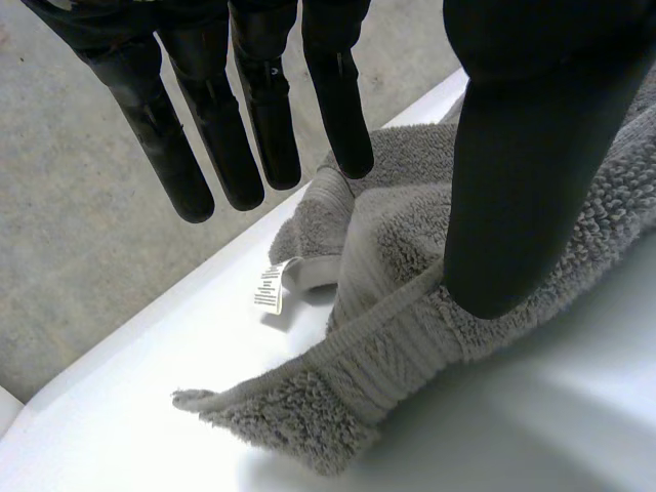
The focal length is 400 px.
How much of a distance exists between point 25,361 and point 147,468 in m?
0.485

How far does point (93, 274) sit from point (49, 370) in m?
0.161

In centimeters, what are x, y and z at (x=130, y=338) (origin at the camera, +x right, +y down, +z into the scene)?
(-26.7, 12.1, 54.0)

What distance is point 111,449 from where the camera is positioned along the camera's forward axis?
299 millimetres

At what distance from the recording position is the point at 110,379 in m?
0.438

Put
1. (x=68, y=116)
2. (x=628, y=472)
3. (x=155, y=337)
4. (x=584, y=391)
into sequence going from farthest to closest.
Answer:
1. (x=68, y=116)
2. (x=155, y=337)
3. (x=584, y=391)
4. (x=628, y=472)

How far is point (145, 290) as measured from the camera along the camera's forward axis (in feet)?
2.106

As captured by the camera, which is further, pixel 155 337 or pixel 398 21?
pixel 398 21

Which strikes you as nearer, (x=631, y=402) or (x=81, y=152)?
(x=631, y=402)

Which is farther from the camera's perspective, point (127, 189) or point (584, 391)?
point (127, 189)

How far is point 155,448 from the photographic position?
264 millimetres

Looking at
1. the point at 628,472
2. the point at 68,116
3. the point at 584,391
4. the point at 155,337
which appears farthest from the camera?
the point at 68,116

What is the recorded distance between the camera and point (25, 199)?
1.859 ft

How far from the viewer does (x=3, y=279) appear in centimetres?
57.1

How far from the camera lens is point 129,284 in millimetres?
632

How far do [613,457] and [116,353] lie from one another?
0.542 m

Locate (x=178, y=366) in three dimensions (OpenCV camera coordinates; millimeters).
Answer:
(-136, 106, 362)

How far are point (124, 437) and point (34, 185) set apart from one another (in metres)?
0.442

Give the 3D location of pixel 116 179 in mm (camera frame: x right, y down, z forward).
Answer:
(-322, -105, 605)

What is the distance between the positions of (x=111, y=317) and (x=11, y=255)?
15.9 cm

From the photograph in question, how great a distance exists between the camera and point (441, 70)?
0.783 meters

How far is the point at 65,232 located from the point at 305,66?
0.464 metres

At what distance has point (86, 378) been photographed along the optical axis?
1.612 ft
